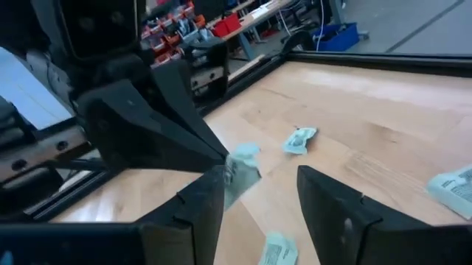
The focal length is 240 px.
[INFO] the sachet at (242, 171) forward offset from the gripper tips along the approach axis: 0.3 inches
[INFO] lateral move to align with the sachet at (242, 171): left by 0.3 inches
